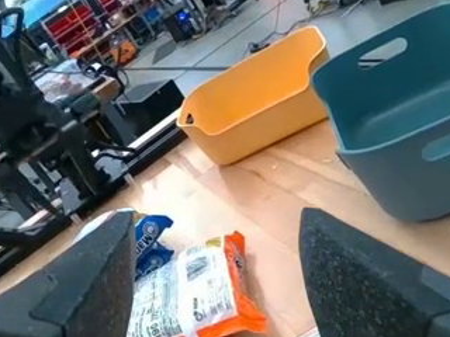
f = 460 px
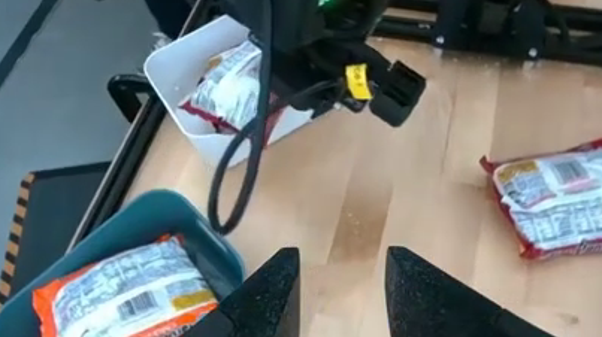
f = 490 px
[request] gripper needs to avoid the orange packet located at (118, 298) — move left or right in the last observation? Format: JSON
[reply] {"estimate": "right"}
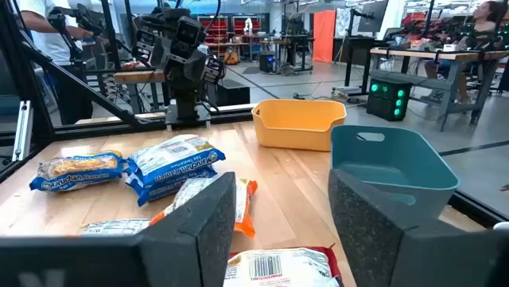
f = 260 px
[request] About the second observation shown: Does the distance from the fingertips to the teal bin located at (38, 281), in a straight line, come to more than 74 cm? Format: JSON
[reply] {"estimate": false}
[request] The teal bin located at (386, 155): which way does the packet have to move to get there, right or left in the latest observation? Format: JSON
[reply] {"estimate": "right"}
